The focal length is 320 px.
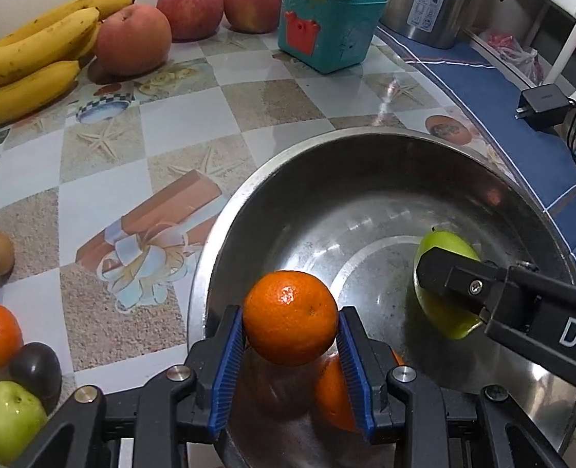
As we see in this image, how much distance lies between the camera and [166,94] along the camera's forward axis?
224mm

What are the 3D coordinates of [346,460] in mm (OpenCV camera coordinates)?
(27, 106, 118)

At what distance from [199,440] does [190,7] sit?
33.7 centimetres

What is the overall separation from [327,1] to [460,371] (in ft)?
0.900

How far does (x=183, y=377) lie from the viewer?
0.073 meters

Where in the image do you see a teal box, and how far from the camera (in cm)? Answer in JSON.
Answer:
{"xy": [328, 29], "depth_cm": 22.3}

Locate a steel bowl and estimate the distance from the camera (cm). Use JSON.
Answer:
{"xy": [534, 219], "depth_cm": 16.9}

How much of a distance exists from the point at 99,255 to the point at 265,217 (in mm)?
96

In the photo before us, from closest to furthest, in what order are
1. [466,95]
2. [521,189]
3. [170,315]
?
[170,315], [521,189], [466,95]

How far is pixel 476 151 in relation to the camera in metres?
0.238

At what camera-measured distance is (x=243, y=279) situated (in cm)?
14.2

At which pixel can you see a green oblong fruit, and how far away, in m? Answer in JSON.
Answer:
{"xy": [436, 314], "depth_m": 0.126}

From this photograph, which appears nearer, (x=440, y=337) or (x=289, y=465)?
(x=289, y=465)

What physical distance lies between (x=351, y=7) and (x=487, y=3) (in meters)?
0.495

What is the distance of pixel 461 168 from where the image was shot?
0.611 feet

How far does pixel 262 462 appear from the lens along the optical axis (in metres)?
0.096

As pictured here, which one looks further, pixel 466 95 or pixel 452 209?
pixel 466 95

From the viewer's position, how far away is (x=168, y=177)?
7.27 inches

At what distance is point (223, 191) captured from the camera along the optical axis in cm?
18.3

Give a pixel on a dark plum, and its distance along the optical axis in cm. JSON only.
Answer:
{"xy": [36, 369], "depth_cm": 10.2}

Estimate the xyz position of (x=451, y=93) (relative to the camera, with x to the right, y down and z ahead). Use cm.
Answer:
(17.9, -15.2, 28.6)

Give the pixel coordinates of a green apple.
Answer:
[8,422]
